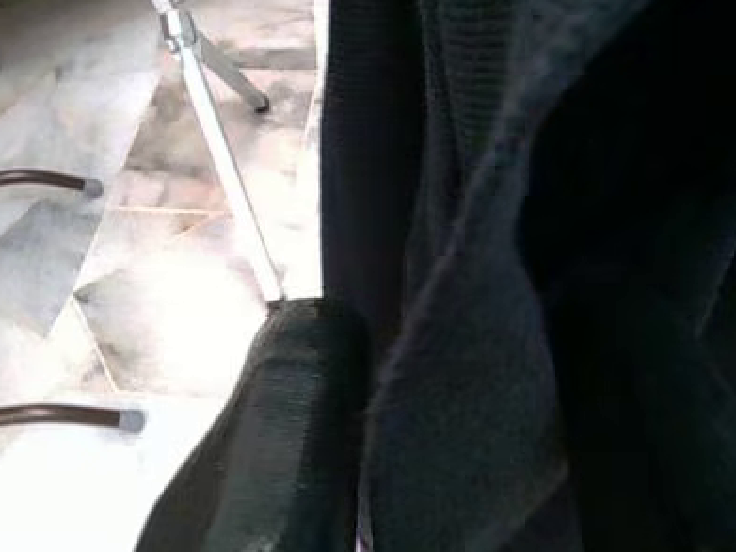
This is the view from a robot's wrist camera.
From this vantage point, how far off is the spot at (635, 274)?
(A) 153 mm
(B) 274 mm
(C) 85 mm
C
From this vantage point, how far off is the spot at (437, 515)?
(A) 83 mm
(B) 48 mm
A
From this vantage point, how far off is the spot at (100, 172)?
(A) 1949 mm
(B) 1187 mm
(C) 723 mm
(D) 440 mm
B
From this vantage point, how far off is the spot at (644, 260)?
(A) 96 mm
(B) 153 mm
A
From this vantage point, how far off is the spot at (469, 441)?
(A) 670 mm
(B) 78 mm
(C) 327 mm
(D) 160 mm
B
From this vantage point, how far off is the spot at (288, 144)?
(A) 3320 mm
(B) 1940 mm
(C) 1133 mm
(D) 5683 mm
C
